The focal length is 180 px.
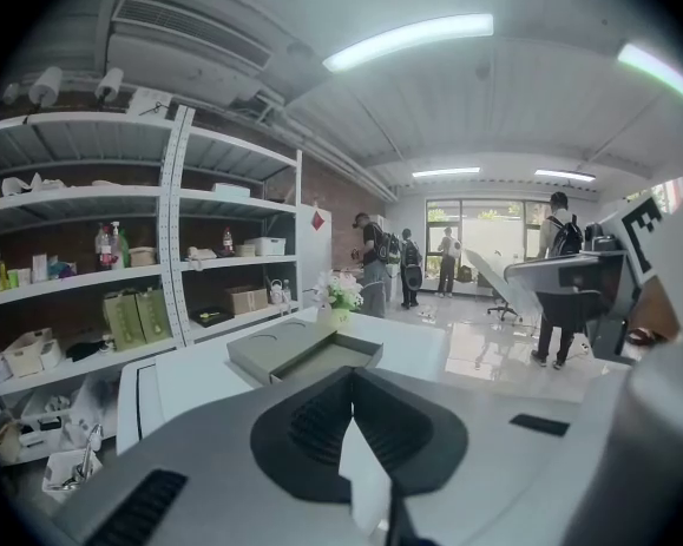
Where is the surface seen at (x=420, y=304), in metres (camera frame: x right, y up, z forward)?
(1.624, -0.647, 3.433)

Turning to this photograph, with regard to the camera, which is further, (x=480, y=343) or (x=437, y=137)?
(x=437, y=137)

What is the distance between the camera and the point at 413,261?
9.884ft

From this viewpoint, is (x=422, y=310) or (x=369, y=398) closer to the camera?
(x=369, y=398)

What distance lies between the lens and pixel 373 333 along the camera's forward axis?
56.9 cm

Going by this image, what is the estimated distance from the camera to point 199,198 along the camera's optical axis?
862mm

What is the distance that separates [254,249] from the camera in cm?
124.6

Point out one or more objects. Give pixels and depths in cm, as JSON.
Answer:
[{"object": "open box", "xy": [301, 352], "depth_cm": 37.0}]

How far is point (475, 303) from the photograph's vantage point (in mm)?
3330

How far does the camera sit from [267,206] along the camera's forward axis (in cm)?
125.5

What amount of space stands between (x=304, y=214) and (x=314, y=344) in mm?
1491

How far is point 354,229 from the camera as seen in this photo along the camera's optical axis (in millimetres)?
3588

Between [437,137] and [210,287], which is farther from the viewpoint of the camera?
[437,137]

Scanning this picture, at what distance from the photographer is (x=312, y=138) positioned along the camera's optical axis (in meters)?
1.915

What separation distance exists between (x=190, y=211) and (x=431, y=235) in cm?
497.9

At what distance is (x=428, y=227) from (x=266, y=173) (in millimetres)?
4269

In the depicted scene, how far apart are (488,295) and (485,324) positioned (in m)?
1.716

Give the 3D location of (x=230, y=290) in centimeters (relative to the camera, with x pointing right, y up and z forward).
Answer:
(-92.0, -14.0, 134.2)
